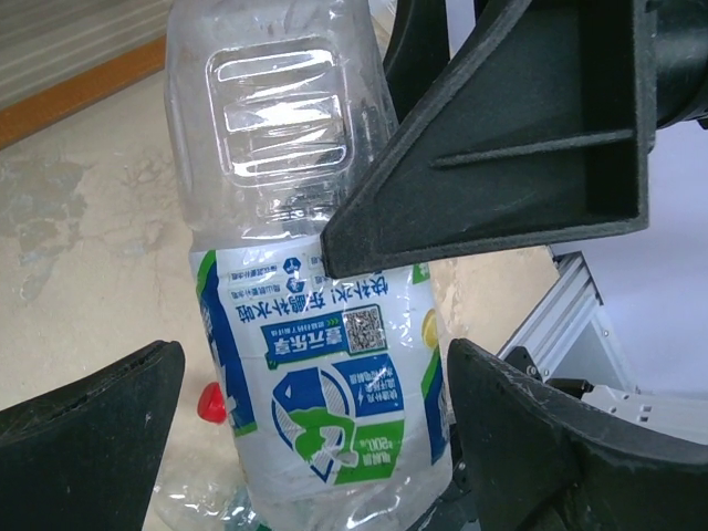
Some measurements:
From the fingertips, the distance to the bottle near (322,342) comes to 2.9 cm.
